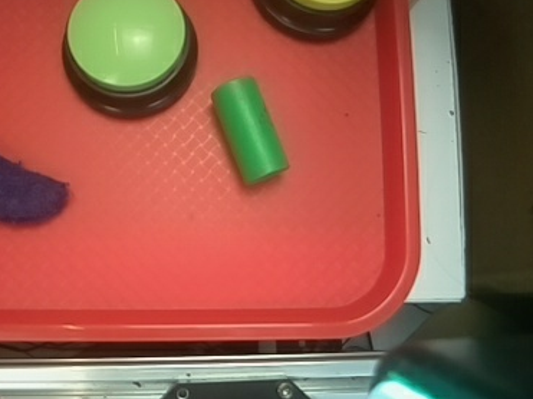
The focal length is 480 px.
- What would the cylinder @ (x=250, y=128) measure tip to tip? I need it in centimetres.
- It measures roughly 6.2 cm.
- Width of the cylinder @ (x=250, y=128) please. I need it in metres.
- About 0.029 m.
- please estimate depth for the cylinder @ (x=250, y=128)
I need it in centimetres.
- Its depth is about 28.1 cm.
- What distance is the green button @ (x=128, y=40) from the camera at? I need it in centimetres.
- 27.5 cm, roughly.
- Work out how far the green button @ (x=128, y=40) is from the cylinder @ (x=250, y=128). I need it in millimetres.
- I'd say 88 mm.
